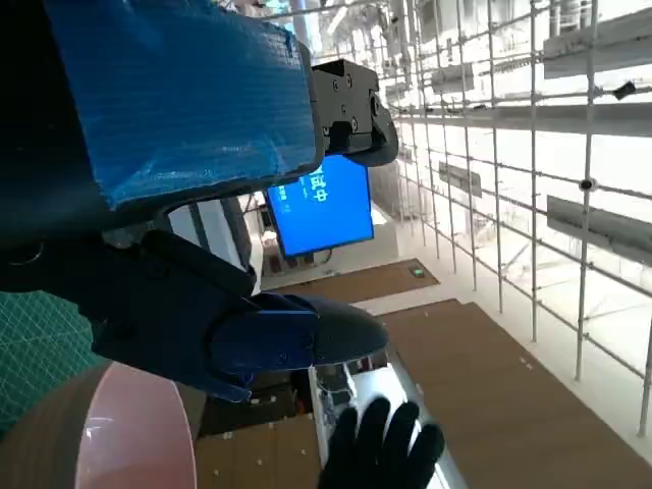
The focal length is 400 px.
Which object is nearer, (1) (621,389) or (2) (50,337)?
(2) (50,337)

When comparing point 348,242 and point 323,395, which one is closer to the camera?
point 348,242

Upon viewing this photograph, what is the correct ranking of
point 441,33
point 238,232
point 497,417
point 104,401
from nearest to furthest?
point 104,401
point 238,232
point 497,417
point 441,33

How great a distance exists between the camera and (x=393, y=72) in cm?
493.5

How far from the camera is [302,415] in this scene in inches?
108.89

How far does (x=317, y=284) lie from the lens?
190.51 inches

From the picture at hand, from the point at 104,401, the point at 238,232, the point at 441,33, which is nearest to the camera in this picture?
the point at 104,401

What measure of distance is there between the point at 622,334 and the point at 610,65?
176.6cm

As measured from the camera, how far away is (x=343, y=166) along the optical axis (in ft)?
4.364

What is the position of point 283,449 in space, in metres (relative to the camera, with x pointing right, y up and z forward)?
(-0.255, -1.262, 2.474)

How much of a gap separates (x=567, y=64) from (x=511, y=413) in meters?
2.284

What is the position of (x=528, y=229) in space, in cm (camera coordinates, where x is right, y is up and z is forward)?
(177.2, 15.2, 346.2)

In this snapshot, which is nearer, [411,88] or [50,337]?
[50,337]

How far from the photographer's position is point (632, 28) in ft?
6.969

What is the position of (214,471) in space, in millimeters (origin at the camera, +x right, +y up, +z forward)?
(-668, -1357, 2399)

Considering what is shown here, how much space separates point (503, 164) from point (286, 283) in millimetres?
2809

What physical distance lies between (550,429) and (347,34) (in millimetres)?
4474

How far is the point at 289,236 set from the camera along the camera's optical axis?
57.47 inches

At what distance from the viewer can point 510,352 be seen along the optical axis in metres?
2.995

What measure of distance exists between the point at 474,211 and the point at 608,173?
5.240ft

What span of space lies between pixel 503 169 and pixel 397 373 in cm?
205.4

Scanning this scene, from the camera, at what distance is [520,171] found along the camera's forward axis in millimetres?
3361

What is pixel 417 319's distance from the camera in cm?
364.2
